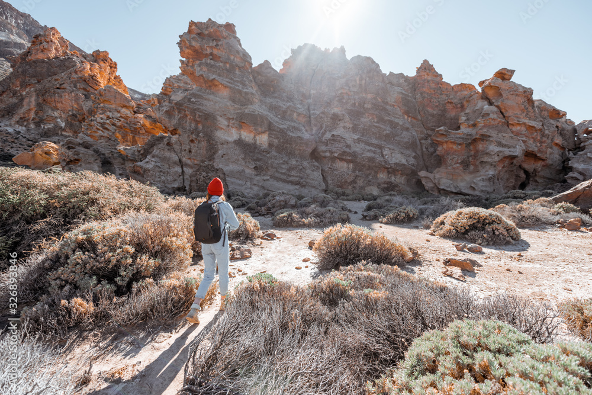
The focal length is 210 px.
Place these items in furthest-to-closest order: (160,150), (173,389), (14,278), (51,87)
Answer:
(51,87)
(160,150)
(14,278)
(173,389)

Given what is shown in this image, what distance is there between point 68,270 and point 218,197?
228 cm

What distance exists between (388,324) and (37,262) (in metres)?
4.96

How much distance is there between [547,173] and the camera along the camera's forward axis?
1758 centimetres

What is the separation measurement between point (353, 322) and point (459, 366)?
1050mm

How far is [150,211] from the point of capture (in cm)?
604

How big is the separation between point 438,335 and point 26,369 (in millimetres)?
3265

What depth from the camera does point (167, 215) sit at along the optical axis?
17.2 feet

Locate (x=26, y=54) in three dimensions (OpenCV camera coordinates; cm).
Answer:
(-2826, -1495, 2227)

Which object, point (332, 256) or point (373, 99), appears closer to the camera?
point (332, 256)

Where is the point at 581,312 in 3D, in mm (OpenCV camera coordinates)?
(2989, 1202, 2223)

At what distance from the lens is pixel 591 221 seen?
7.45 m

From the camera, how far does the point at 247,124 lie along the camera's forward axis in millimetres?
17906

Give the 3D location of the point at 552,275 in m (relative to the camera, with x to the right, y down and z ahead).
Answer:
(4.73, 1.43, 3.91)

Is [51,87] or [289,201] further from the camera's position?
[51,87]

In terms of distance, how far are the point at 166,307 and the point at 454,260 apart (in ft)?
17.3

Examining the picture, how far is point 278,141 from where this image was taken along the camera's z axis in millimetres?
19094

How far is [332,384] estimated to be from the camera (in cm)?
166

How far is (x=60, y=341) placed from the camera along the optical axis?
226cm

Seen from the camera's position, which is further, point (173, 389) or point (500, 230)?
point (500, 230)

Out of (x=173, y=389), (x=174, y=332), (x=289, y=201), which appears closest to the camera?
(x=173, y=389)

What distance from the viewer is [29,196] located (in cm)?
444

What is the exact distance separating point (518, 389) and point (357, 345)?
117 cm
